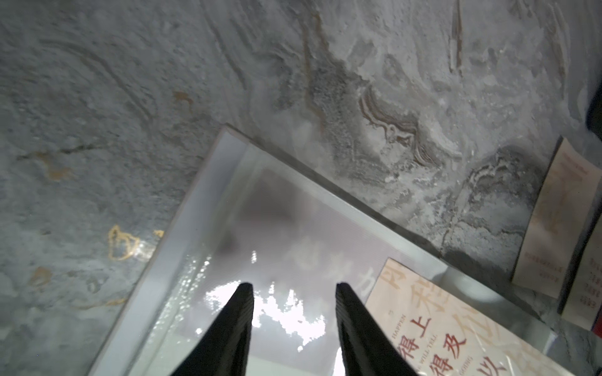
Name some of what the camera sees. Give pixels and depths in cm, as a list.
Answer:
- glossy sleeve (276, 227): 11.9 cm

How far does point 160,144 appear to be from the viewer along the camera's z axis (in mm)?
106

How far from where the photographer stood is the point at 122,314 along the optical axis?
107mm

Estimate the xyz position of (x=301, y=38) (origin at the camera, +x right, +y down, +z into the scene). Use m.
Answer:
(0.003, -0.076, 0.122)

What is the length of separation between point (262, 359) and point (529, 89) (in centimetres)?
29.4

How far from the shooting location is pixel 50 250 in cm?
9.7

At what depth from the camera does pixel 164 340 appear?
10.9 cm

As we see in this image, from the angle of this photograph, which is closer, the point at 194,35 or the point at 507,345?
the point at 194,35

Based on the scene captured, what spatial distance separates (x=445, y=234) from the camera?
0.174 metres

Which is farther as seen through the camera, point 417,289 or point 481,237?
point 481,237

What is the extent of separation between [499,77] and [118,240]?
0.939 ft

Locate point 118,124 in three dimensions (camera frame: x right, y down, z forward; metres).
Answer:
(-0.085, -0.024, 0.100)

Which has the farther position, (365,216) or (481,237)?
(481,237)

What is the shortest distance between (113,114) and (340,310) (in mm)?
132

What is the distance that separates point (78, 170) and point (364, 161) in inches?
6.07

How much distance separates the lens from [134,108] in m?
0.101

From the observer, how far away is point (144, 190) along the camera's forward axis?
4.16 inches

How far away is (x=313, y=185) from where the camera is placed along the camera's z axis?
0.122 metres
